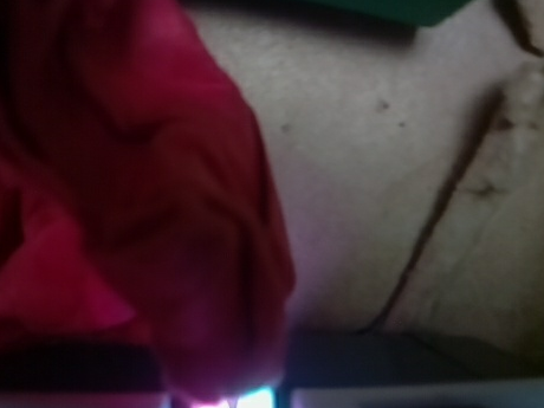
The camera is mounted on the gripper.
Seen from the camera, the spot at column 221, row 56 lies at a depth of 5.4 centimeters.
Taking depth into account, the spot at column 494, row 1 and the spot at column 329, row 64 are 2.4 centimeters apart.
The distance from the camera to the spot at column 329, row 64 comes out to 5.3 centimeters.
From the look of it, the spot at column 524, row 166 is 5.6 centimeters from the camera.
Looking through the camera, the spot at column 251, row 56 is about 5.3 centimeters away.
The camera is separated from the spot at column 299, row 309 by 5.7 centimeters.
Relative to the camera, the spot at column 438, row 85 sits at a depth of 5.4 centimeters.
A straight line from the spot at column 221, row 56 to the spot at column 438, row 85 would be 2.9 centimeters long.
